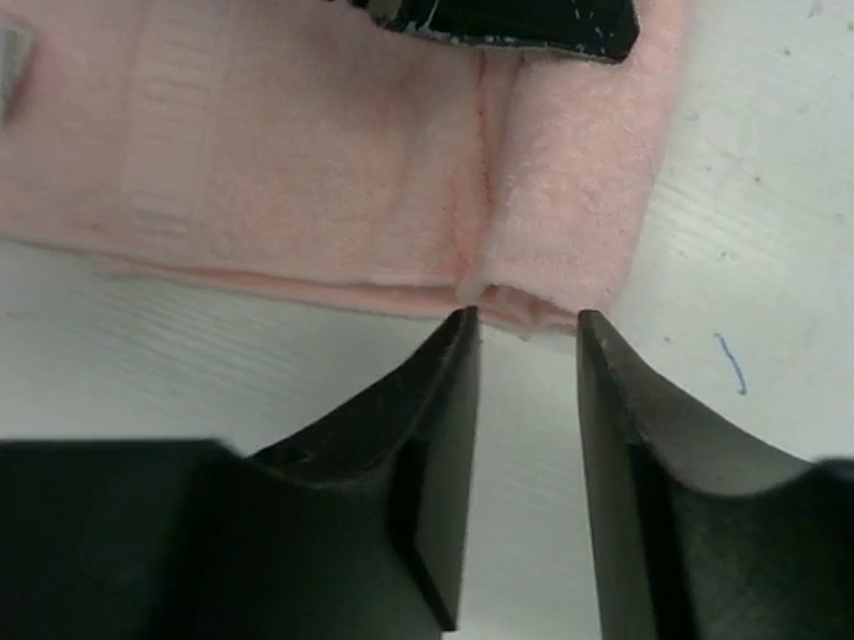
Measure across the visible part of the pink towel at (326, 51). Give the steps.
Real size ≈ 20.3 cm
Edge pixels: (37, 37), (678, 69)
Apparent size = √((678 - 37)² + (69 - 37)²) = 642 px
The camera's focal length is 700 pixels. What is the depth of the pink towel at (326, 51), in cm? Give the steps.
Distance from the camera = focal length · real size / apparent size = 700 · 20.3 / 642 = 22.1 cm
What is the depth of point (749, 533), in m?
0.042
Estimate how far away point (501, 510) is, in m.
0.240
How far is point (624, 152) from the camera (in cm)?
20.6
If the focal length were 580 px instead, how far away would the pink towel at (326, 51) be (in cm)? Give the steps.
Distance from the camera = focal length · real size / apparent size = 580 · 20.3 / 642 = 18.3 cm
